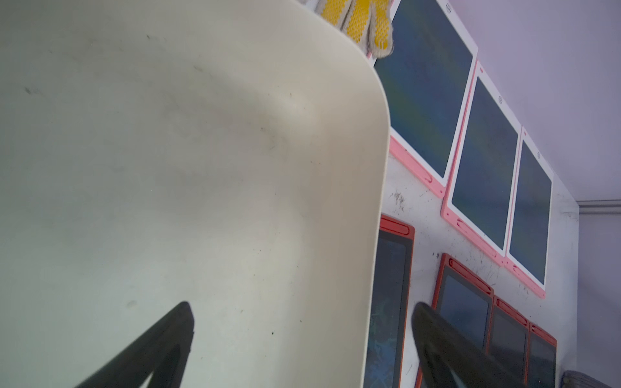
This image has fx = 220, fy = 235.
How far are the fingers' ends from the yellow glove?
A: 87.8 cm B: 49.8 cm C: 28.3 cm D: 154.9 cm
C: 28.3 cm

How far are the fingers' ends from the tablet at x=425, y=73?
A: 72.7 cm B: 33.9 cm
B: 33.9 cm

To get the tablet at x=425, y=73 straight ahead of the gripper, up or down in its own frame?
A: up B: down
A: up

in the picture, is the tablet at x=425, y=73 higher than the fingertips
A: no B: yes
B: yes

